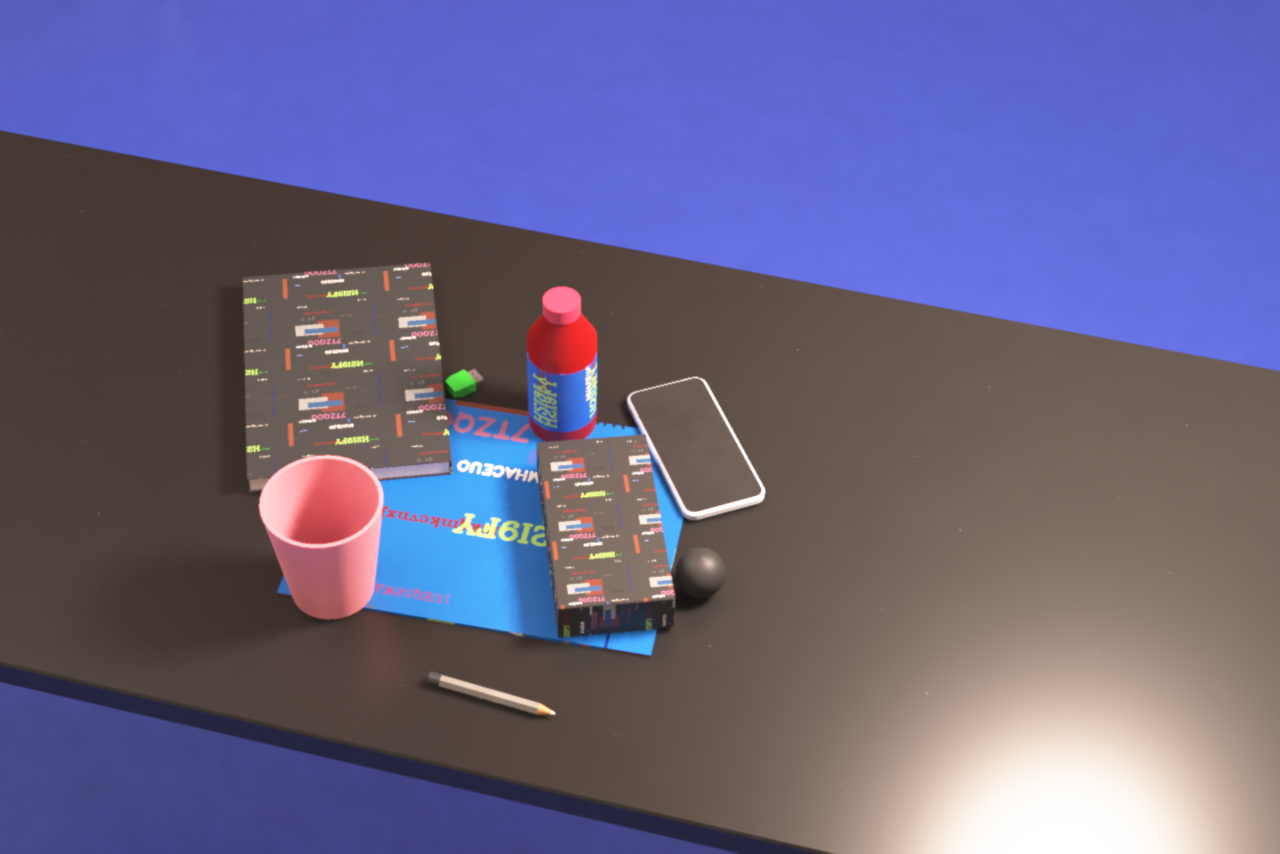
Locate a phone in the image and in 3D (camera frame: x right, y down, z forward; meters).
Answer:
[695, 448], at (0.046, 0.018, 1.767)

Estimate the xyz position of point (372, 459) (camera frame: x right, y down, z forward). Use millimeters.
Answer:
(-218, 26, 1740)

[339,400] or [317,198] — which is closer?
[339,400]

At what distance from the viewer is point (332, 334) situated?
183.9cm

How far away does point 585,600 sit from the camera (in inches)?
63.69

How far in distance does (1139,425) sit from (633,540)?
463 mm

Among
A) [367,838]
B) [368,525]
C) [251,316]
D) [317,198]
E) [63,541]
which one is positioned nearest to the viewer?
[368,525]

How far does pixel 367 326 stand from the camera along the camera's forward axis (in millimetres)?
1846

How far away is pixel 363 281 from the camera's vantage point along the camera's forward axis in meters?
1.89

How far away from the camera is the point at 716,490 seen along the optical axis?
1736 mm

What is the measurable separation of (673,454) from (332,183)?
1.44 m

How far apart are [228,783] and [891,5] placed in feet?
5.61

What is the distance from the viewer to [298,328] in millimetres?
1843

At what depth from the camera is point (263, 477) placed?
67.86 inches

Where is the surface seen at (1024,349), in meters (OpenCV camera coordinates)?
(0.337, -0.068, 1.872)

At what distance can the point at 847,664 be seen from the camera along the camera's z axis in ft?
5.35

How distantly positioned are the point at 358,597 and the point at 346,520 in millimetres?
64

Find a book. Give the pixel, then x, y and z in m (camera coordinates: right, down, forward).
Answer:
(344, 372), at (-0.250, -0.046, 1.807)

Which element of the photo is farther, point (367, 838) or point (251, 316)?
point (367, 838)
